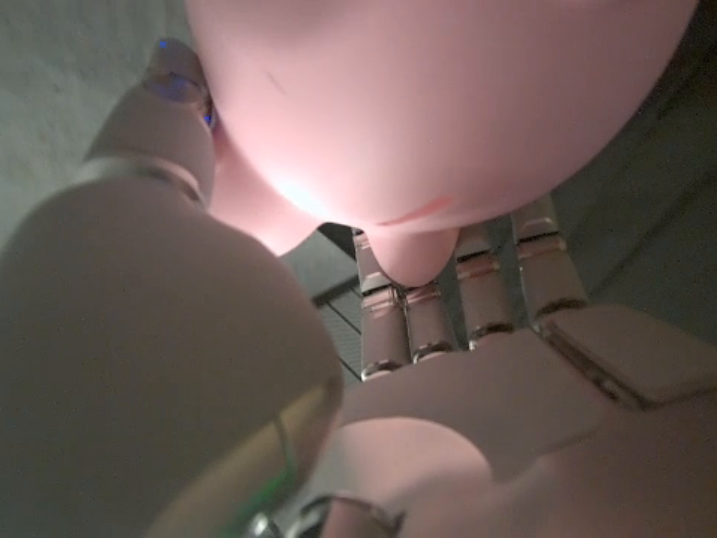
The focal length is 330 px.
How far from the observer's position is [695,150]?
400 mm

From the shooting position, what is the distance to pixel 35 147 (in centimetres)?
77.1

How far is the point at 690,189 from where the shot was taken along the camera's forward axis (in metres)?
0.413

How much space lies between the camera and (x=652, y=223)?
1.461ft

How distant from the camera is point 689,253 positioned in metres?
0.435

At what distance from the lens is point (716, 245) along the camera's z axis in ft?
1.368

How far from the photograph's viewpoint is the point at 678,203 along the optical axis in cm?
42.4

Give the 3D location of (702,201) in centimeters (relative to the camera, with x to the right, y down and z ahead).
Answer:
(46.3, -8.4, 41.1)

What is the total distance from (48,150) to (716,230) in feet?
4.022

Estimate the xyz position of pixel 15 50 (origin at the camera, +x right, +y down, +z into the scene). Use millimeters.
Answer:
(-617, -364, 669)

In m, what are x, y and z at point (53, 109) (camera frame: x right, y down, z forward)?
(-0.624, -0.300, 0.749)

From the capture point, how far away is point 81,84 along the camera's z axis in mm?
753

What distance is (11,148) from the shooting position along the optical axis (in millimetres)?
750
